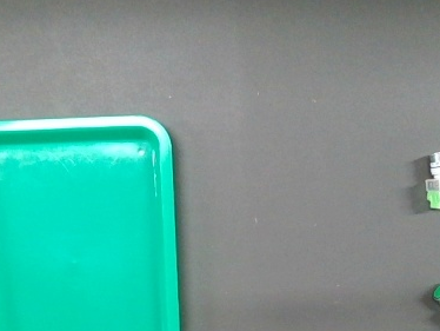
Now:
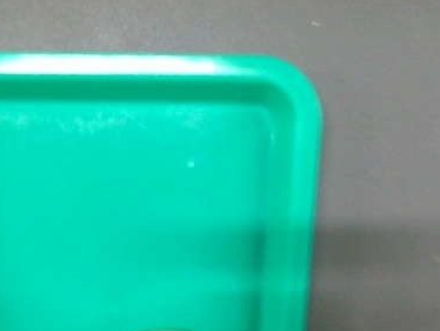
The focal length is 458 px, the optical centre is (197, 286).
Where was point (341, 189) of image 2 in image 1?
[195, 182]
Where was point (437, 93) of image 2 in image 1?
[239, 128]
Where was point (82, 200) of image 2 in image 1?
[53, 196]
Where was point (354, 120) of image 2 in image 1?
[197, 145]
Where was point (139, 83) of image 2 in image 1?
[79, 131]
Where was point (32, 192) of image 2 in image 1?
[25, 193]
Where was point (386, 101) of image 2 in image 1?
[213, 134]
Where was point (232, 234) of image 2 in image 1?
[137, 211]
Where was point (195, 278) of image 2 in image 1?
[119, 238]
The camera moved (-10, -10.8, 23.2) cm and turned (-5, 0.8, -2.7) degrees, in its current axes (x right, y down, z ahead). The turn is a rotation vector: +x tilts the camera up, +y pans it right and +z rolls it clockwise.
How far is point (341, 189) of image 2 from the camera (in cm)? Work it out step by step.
In image 1: (195, 182)
Lens distortion: small
With the camera's turn undone = (195, 182) rotated by (5, -0.8, 2.7) degrees = (194, 139)
Shift in x = 194 - 341 = -147 px
Pixels from centre = 194 - 197 = -3 px
Depth = (focal length * move right - pixels from centre * move ahead) / shift = (458 * (-10) - (-3) * 23.2) / (-147) = (-4580 - (-69.6)) / (-147) = -4510.4 / (-147) = 30.7 cm
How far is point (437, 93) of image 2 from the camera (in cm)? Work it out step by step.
In image 1: (239, 128)
Lens distortion: small
With the camera's turn undone = (239, 128) rotated by (5, -0.8, 2.7) degrees = (243, 84)
Shift in x = 243 - 437 = -194 px
Pixels from centre = 243 - 197 = 46 px
Depth = (focal length * move right - pixels from centre * move ahead) / shift = (458 * (-10) - 46 * 23.2) / (-194) = (-4580 - 1067.2) / (-194) = -5647.2 / (-194) = 29.1 cm
